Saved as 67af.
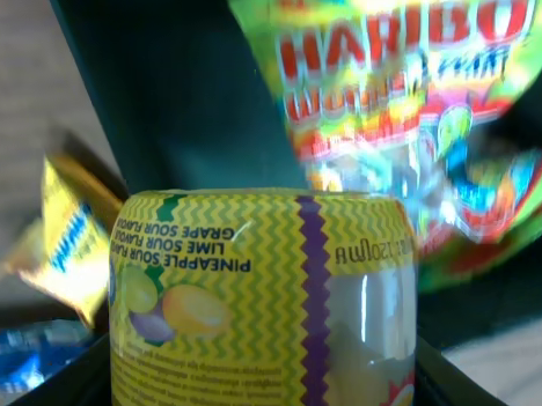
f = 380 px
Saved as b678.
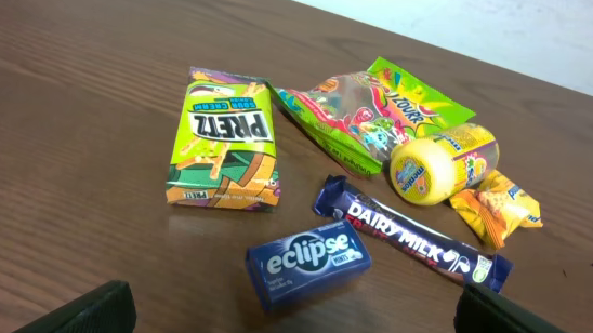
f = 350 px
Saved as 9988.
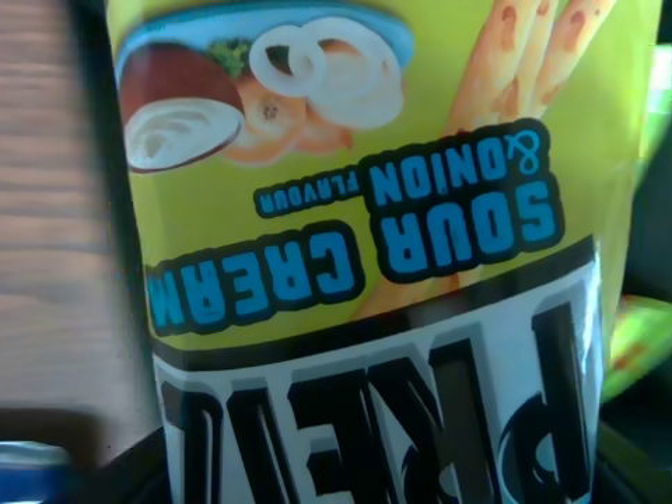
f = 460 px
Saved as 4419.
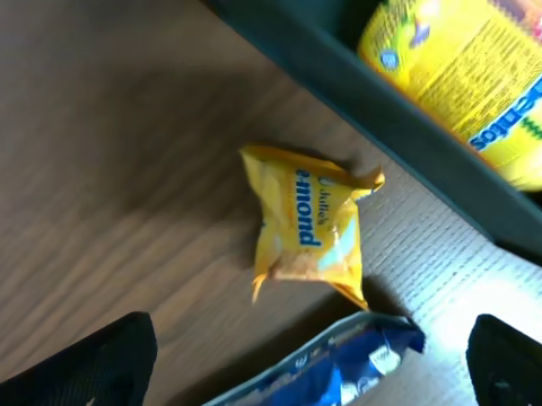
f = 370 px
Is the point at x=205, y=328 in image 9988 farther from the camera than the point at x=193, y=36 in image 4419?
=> No.
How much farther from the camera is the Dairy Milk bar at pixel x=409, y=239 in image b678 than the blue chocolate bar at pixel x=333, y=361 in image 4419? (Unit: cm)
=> 9.2 cm.
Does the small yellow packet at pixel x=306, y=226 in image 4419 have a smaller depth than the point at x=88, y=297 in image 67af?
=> Yes.
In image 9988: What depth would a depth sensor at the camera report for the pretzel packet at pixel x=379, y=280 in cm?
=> 5.7 cm.
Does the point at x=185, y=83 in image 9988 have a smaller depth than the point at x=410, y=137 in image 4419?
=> Yes.
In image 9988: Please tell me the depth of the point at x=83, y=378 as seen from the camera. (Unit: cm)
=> 20.6 cm.
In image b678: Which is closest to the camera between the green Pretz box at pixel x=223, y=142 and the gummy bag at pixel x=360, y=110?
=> The green Pretz box.
